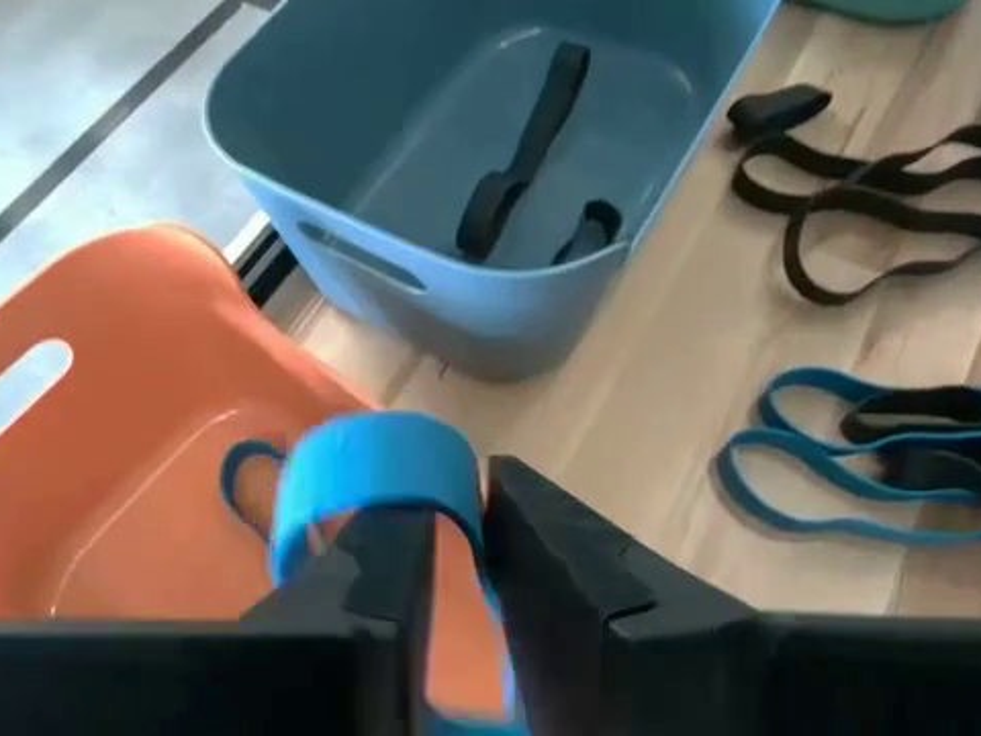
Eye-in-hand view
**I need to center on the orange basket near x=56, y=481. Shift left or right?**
Left

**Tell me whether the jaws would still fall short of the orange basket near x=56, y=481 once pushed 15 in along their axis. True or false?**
False

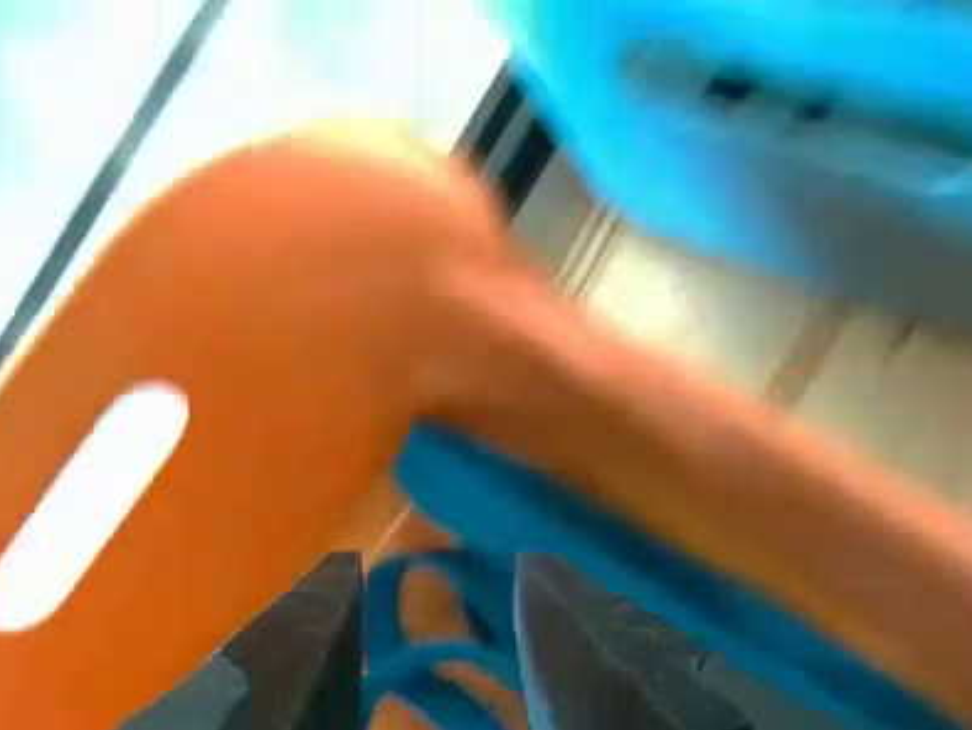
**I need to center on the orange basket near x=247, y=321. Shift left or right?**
Left

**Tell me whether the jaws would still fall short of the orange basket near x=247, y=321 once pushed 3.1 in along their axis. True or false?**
False

